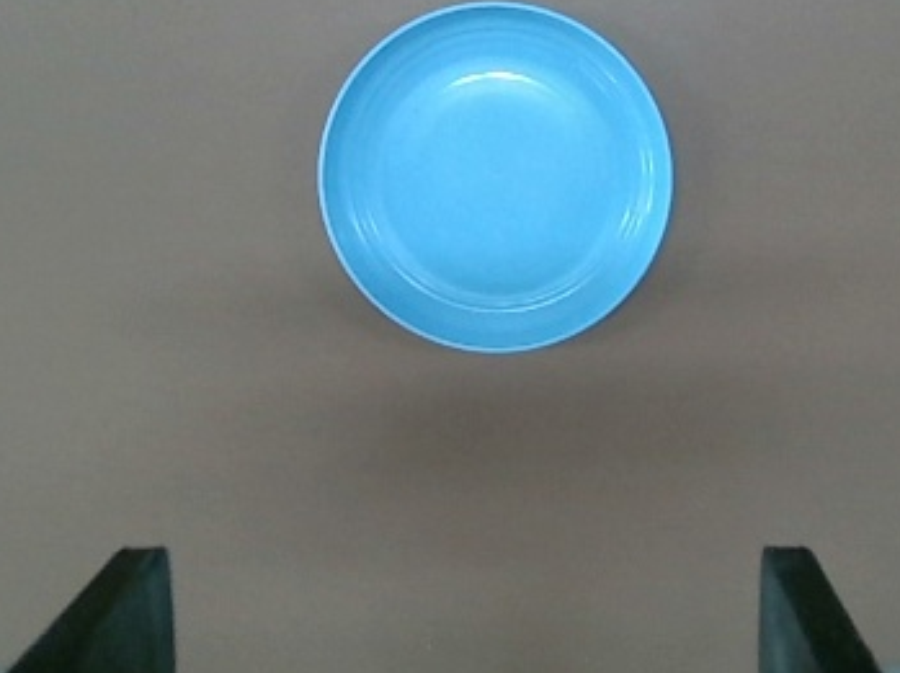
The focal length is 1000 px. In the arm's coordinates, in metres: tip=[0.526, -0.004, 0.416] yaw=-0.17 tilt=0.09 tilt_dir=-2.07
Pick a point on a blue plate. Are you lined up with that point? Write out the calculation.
Blue plate: pixel (496, 176)
Going straight down, the gripper lands at: (535, 174)
Gap right in the image ≈ -0.022 m
Gap up in the image ≈ -0.002 m
Image right, in the arm's axes = (cos(yaw), sin(yaw)) = (cos(-0.17), sin(-0.17)) = (0.986, -0.169)
Image up, in the arm's axes = (-sin(yaw), cos(yaw)) = (0.169, 0.986)
Move = gap right × image right + gap up × image up = -0.022 × (0.986, -0.169) + (-0.002) × (0.169, 0.986) = (-0.022, 0.002) m
New position = tip + move = (0.526, -0.004) + (-0.022, 0.002) = (0.504, -0.002) m
Length of the move = √((-0.022)² + 0.002²) = 0.022 m
Lined up (within 0.02 m)? 0.022 ≥ 0.02, so no
